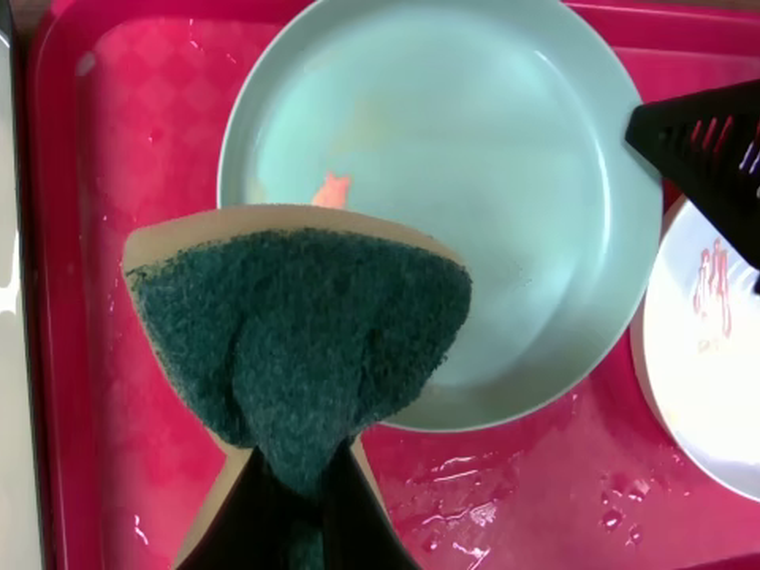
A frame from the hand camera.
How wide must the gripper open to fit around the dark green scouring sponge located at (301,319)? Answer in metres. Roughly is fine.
Best guess: 0.04 m.
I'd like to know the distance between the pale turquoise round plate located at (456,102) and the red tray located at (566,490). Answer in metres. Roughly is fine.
Around 0.19 m.
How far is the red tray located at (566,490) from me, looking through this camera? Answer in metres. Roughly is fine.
About 0.25 m.
